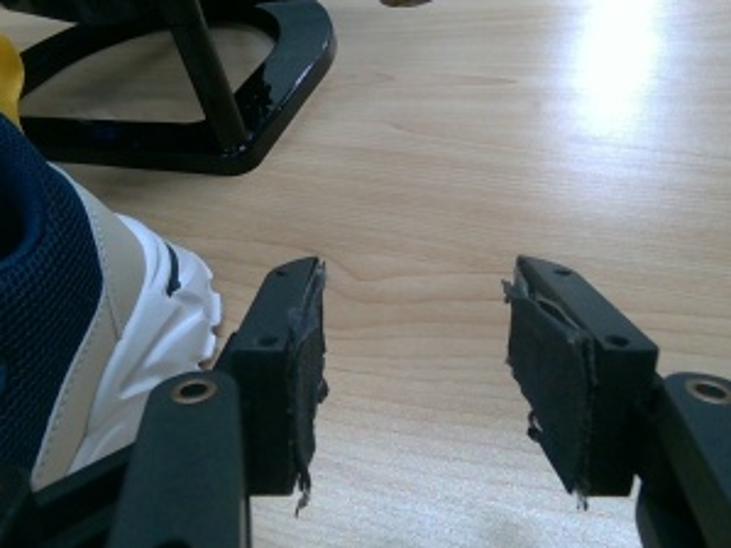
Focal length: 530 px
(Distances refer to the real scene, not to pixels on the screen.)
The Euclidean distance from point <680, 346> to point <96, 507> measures 17 centimetres.
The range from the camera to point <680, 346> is 17 centimetres.
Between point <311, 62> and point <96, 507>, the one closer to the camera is point <96, 507>.
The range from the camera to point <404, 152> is 27 centimetres.
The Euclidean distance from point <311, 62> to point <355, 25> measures 8 centimetres.
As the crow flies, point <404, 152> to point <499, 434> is 15 centimetres.
